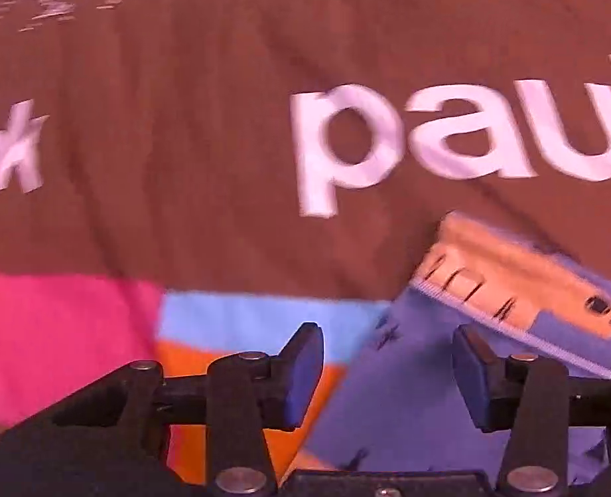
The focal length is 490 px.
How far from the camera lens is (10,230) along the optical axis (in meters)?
0.26

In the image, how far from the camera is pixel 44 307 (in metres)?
0.23

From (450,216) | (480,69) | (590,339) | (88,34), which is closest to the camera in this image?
(590,339)

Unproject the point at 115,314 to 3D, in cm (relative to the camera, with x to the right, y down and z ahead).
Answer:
(-8.6, 3.0, 21.1)

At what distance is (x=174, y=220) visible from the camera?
0.22m

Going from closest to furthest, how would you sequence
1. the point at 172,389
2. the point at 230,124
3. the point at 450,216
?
the point at 172,389 → the point at 450,216 → the point at 230,124

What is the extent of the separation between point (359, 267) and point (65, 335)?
0.14 meters

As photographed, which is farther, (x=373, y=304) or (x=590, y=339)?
(x=373, y=304)

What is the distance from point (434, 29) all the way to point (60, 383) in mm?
245

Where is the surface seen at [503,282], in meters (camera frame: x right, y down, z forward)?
(0.067, 0.012, 0.158)

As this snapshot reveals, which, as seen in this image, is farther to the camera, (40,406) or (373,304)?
(40,406)

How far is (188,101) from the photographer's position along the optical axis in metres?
0.25

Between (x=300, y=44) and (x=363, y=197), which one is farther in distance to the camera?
(x=300, y=44)

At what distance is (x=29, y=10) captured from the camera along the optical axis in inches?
13.63

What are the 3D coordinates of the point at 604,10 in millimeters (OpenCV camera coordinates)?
(145, -119, 194)

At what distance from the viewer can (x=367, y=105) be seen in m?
0.21

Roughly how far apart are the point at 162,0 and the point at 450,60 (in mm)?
201

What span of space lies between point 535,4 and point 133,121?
21.9cm

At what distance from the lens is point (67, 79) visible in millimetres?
288

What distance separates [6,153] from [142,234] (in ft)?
0.49

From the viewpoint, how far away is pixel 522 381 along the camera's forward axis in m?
0.09

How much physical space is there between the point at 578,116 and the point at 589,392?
14.5 cm

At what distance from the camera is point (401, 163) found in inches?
7.73
